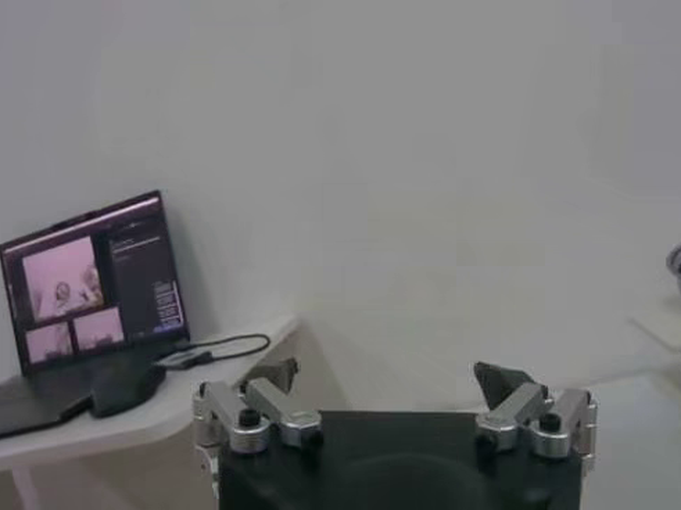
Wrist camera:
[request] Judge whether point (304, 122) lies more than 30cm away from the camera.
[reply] yes
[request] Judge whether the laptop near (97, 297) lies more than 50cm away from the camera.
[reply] yes
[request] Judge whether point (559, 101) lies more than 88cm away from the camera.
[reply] no
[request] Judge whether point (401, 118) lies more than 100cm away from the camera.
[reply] no
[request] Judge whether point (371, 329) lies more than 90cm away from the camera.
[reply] no
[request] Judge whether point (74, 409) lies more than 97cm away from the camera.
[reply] no
